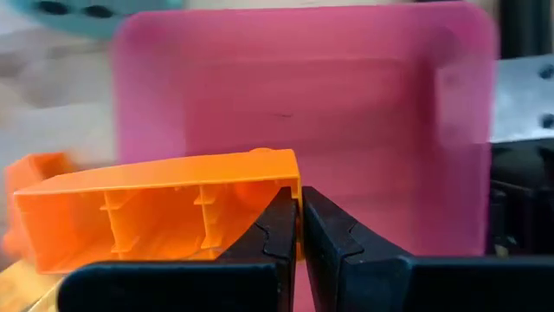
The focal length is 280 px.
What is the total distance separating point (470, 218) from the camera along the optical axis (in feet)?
0.486

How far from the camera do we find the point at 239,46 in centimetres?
19.9

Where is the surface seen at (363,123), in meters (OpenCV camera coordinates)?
(0.062, -0.022, 0.199)

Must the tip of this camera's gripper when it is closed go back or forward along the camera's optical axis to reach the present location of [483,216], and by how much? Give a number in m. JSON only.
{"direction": "forward", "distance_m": 0.028}

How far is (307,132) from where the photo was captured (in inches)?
7.96

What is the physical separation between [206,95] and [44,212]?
0.406 ft

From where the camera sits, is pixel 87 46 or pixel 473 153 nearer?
pixel 473 153

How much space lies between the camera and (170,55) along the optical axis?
0.664 ft

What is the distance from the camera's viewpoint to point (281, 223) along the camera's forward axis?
0.075 metres

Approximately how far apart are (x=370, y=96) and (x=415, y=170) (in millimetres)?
62

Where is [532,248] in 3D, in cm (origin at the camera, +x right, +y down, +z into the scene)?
(11.3, 4.1, 12.3)

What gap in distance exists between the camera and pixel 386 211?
204 millimetres

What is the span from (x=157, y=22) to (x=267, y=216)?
0.185m

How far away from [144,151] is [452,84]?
0.217 metres

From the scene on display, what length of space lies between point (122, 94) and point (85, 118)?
0.035m

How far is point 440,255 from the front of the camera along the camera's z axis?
0.202m

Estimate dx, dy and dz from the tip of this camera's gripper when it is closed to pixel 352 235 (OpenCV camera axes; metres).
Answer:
(0.008, 0.001, -0.041)

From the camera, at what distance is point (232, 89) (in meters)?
0.202

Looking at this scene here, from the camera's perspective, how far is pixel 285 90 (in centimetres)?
20.0

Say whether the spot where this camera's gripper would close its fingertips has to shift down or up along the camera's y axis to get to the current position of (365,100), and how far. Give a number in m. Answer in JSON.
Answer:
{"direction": "up", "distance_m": 0.056}

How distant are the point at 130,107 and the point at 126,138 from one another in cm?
2.3

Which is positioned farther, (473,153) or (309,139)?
(309,139)

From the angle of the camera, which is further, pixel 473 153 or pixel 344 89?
pixel 344 89

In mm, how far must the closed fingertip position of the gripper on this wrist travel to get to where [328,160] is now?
99

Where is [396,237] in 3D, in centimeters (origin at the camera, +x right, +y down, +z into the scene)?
(8.8, 6.1, 20.6)
